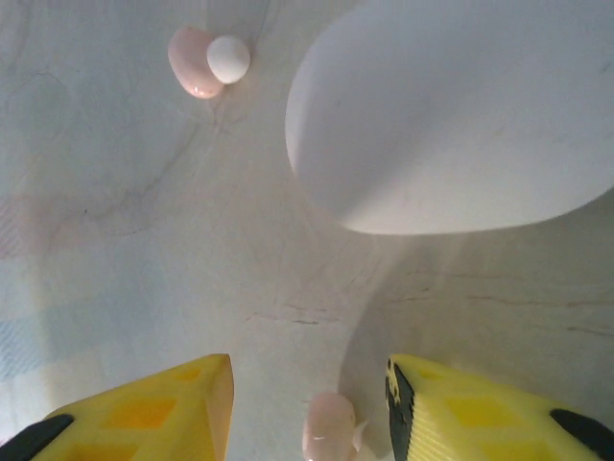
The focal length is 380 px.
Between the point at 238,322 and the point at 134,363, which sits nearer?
the point at 238,322

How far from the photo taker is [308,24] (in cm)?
9.8

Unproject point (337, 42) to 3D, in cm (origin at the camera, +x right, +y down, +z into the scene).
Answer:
(0.6, -3.4, 6.7)

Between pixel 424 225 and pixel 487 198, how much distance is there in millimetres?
11

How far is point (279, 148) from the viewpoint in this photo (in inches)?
4.37

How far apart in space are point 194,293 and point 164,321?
0.099 feet

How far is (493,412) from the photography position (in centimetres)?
6.8

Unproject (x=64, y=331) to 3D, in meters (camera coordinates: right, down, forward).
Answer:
(-0.160, 0.067, 0.251)

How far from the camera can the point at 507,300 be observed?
0.08 m

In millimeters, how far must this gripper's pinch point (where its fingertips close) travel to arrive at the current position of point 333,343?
19

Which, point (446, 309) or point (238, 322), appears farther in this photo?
point (238, 322)

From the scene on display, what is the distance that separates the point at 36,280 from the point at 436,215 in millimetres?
302

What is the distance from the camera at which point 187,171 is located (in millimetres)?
140

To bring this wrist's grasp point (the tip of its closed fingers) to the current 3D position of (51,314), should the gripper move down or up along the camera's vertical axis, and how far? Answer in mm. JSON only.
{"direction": "down", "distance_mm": 23}

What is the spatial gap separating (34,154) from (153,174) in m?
0.14

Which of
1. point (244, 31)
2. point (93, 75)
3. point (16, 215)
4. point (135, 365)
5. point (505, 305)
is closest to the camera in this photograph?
point (505, 305)

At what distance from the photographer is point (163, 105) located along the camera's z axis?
14.3cm

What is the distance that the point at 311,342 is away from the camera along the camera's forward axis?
0.12 meters

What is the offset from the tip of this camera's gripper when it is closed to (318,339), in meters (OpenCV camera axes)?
(0.003, -0.003, 0.020)

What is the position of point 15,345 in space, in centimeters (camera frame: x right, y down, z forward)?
(-26.0, 10.3, 33.9)

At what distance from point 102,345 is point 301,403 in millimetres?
148

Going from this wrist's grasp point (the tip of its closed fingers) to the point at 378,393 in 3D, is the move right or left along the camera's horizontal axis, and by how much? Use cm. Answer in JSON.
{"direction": "right", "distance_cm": 1.9}

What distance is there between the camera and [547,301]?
2.93 inches

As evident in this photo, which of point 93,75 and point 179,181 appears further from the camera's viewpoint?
point 93,75

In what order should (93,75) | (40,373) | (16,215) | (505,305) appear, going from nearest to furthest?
1. (505,305)
2. (93,75)
3. (16,215)
4. (40,373)

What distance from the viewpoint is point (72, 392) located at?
26.3 cm

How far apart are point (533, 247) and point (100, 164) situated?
0.18 meters
